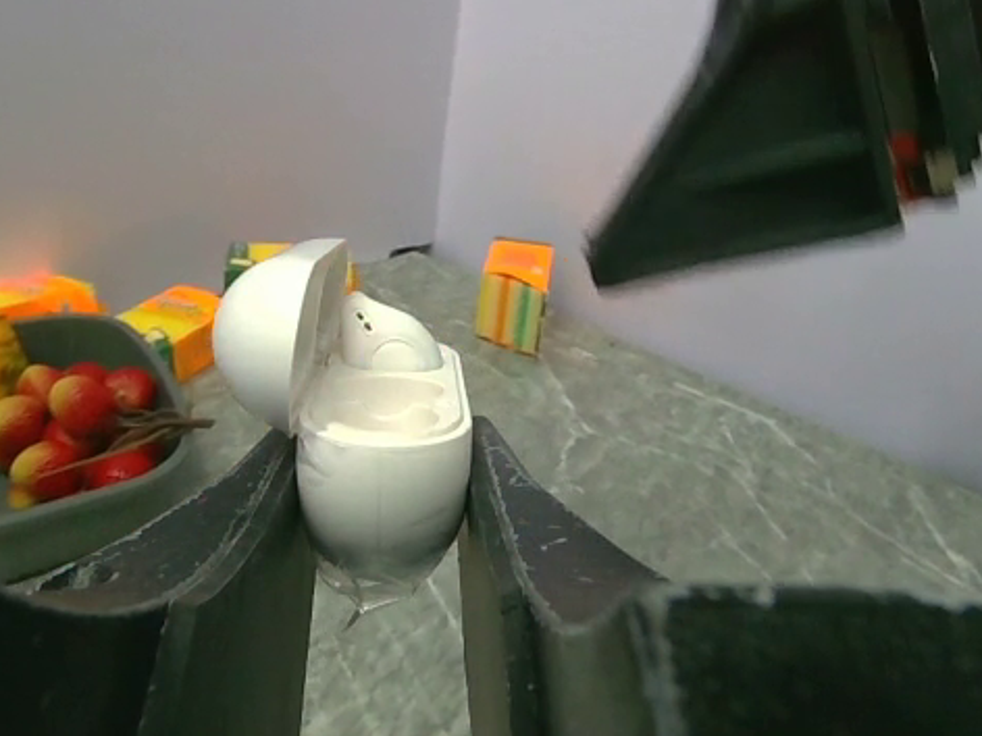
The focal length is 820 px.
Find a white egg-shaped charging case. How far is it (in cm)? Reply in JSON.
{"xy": [340, 371], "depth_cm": 12.8}
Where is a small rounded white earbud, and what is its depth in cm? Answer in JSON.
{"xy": [381, 337], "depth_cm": 13.7}
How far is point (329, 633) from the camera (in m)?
0.492
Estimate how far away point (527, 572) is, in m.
0.077
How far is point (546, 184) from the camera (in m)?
0.947
